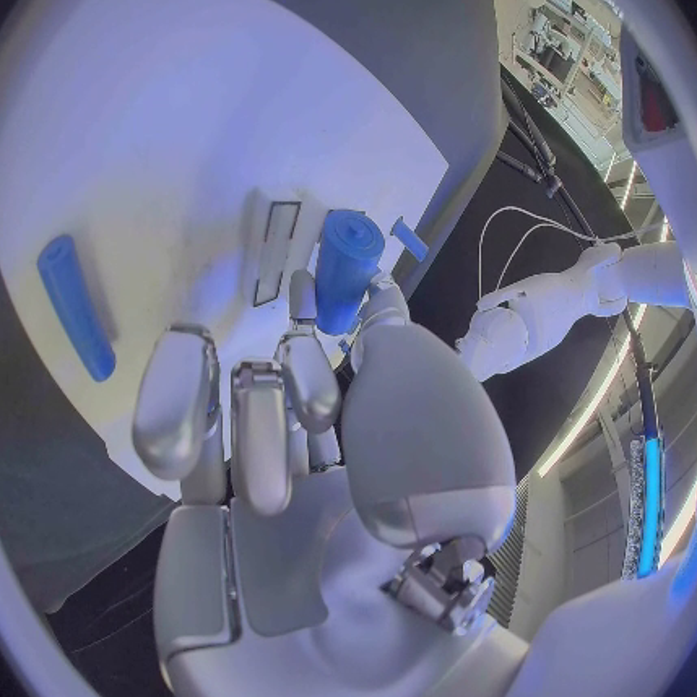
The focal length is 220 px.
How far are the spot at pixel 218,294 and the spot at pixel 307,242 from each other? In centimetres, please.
5.7 cm.
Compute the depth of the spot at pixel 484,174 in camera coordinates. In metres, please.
0.511 m.
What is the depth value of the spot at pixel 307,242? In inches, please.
4.9 in.
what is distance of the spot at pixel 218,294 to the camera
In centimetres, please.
10.7 cm.
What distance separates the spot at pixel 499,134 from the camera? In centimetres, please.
35.5 cm.
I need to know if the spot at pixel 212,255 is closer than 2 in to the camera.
Nope.
